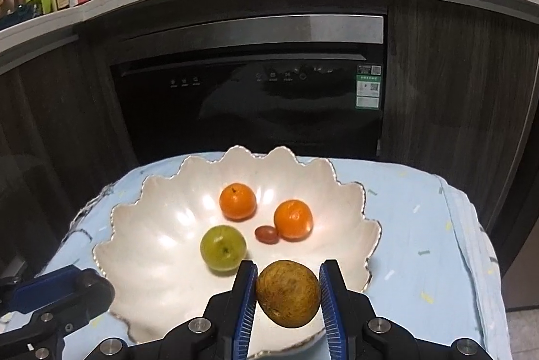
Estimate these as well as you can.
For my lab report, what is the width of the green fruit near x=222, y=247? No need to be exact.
About 47 mm
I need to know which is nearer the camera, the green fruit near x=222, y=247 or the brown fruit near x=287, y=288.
The brown fruit
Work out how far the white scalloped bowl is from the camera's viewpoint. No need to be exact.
About 295 mm
